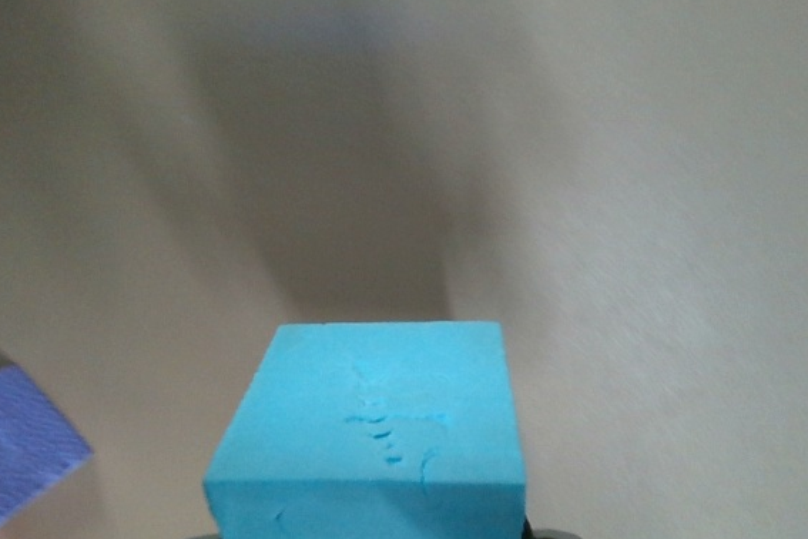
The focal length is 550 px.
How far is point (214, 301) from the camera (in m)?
0.247
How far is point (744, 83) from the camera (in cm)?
19.5
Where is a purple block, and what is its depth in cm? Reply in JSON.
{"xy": [26, 448], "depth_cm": 25.5}
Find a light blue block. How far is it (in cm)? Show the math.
Location: (364, 478)
Opposite edges: (205, 478), (523, 478)
Apparent span = 523 - 205 = 318 px
Actual span ≈ 5.8 cm
Distance = focal length × actual span / apparent span = 550 × 5.8 / 318 = 10.0 cm
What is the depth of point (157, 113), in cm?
22.7
